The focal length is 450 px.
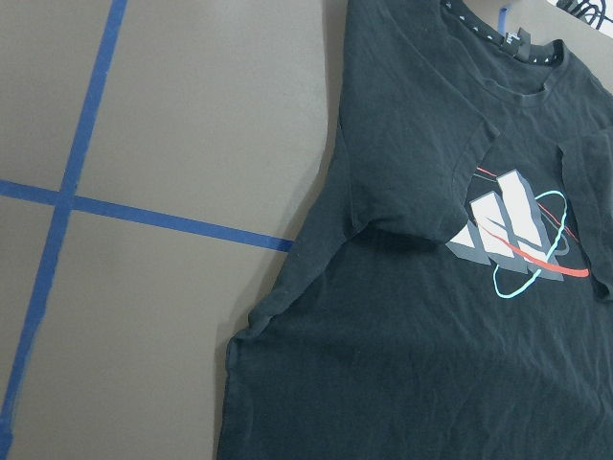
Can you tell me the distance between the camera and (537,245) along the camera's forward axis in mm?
472

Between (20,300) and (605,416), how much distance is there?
538mm

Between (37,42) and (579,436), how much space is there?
582mm

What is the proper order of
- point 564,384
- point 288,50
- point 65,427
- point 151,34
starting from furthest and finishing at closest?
point 564,384 > point 288,50 > point 151,34 > point 65,427

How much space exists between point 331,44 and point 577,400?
0.425 metres

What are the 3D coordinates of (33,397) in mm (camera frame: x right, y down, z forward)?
(-164, 99, 265)

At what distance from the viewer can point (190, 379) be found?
0.997ft

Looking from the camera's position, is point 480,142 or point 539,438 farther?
point 480,142

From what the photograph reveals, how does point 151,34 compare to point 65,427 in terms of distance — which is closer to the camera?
point 65,427

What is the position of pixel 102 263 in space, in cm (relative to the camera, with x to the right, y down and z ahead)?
(-13.6, 2.0, 29.7)

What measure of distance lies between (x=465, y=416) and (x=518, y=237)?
0.625 ft

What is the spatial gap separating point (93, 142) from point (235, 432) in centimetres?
22.4

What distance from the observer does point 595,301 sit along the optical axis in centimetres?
49.2

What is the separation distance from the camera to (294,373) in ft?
1.088

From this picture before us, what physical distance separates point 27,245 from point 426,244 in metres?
0.315

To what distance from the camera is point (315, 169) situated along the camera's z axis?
383 millimetres

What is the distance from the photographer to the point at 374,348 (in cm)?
36.3

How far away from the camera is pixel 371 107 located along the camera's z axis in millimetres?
419

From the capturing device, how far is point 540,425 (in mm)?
420

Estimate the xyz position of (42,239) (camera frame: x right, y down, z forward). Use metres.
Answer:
(-0.170, 0.004, 0.286)

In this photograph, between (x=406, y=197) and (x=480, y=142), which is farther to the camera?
(x=480, y=142)

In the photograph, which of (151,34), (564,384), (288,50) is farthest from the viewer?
(564,384)

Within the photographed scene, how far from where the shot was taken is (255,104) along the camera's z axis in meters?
0.371
